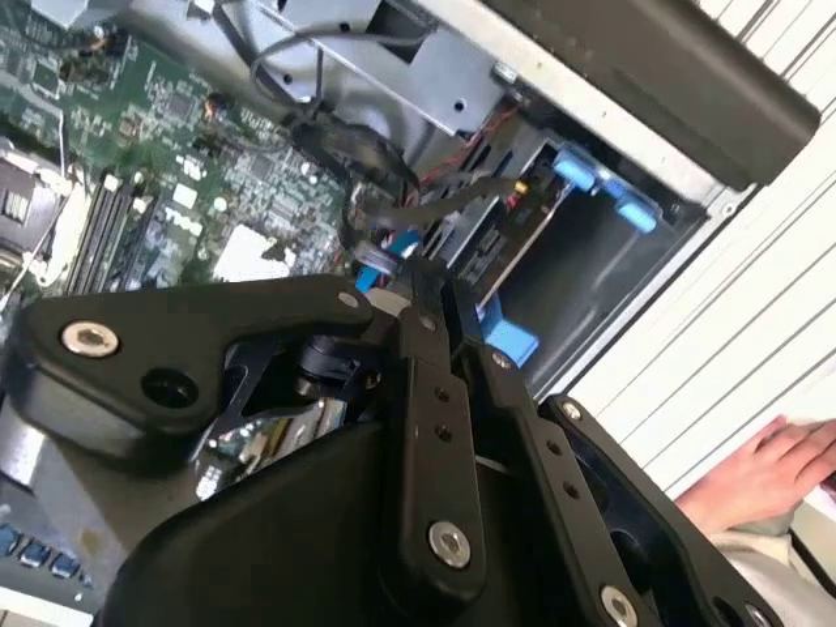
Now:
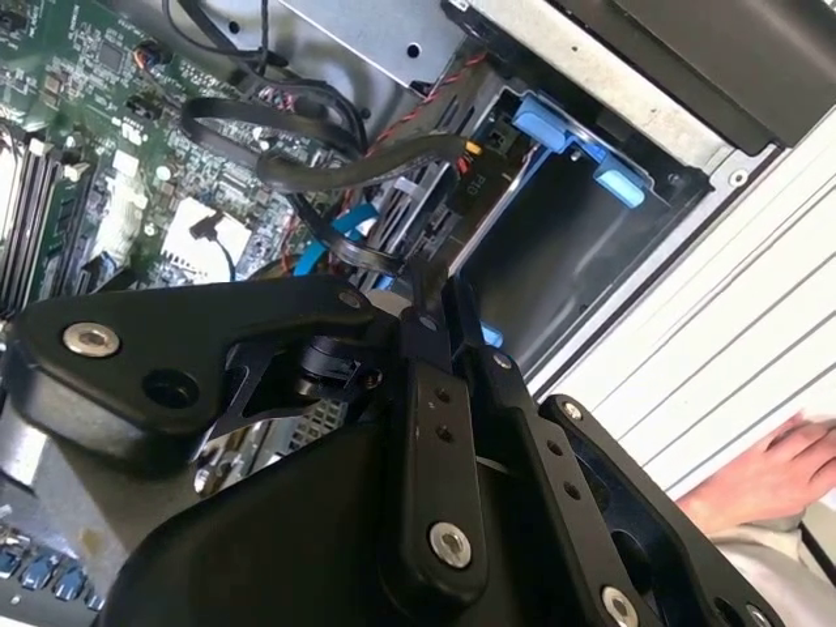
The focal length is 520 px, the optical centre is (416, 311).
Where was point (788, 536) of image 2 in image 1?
[779, 540]
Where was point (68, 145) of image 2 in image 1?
[136, 180]
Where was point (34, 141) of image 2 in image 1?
[109, 177]
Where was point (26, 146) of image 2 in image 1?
[100, 182]
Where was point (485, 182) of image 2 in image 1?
[530, 214]
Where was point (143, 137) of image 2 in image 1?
[202, 173]
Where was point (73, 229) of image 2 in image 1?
[133, 254]
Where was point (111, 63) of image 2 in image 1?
[180, 110]
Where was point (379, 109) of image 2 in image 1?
[411, 147]
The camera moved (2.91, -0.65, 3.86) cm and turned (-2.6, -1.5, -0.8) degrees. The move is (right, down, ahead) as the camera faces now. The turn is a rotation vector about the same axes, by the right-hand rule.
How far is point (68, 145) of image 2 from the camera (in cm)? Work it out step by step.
Same point in image 1: (136, 180)
Lens distortion: small
Corrected for the turn = (136, 180) rotated by (2.6, 1.5, 0.8) degrees = (152, 153)
Shift in x = 152 - 68 = 84 px
Pixels from centre = 152 - 416 = -264 px
Depth = (focal length * move right - pixels from centre * move ahead) / shift = (520 * 2.91 - (-264) * 3.86) / 84 = (1513.2 - (-1019.04)) / 84 = 2532.24 / 84 = 30.1 cm
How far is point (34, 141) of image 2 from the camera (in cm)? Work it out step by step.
Same point in image 1: (109, 177)
Lens distortion: small
Corrected for the turn = (109, 177) rotated by (2.6, 1.5, 0.8) degrees = (125, 150)
Shift in x = 125 - 34 = 91 px
Pixels from centre = 125 - 416 = -291 px
Depth = (focal length * move right - pixels from centre * move ahead) / shift = (520 * 2.91 - (-291) * 3.86) / 91 = (1513.2 - (-1123.26)) / 91 = 2636.46 / 91 = 29.0 cm
